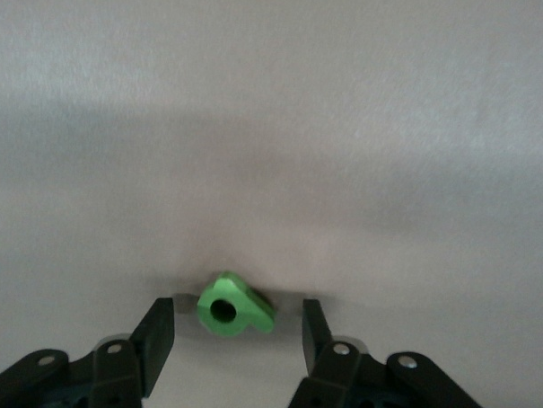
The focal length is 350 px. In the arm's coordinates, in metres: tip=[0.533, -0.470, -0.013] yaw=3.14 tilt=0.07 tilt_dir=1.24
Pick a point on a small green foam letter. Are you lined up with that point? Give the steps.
Small green foam letter: pixel (233, 306)
Spot straight below the gripper: (236, 327)
Offset right in the image ≈ 0.000 m
Offset up in the image ≈ 0.015 m
Image right, in the arm's axes = (cos(yaw), sin(yaw)) = (cos(3.14), sin(3.14)) = (-1.000, 0.002)
Image up, in the arm's axes = (-sin(yaw), cos(yaw)) = (-0.002, -1.000)
Move = offset right * image right + offset up * image up = 0.000 * (-1.000, 0.002) + 0.015 * (-0.002, -1.000) = (0.000, -0.015) m
Target = tip + move = (0.533, -0.470) + (0.000, -0.015) = (0.533, -0.485) m
Length of the move = sqrt(0.000^2 + (-0.015)^2) = 0.015 m
Lined up (within 0.02 m)? 0.015 < 0.02, so yes
